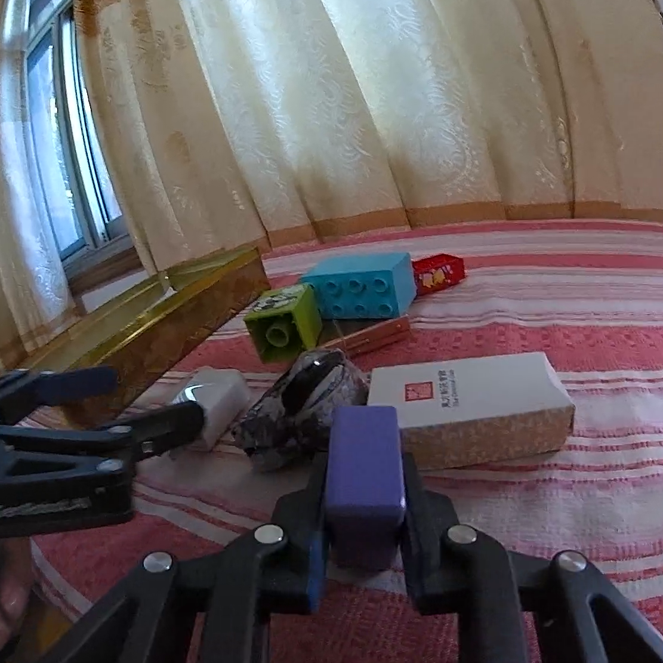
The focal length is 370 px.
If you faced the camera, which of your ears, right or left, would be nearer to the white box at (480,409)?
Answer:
left
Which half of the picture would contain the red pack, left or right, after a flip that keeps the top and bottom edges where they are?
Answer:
left
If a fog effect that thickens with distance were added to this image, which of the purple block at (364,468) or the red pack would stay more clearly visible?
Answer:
the purple block
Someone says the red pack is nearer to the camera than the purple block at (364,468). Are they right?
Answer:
no
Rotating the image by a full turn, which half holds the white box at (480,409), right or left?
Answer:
right
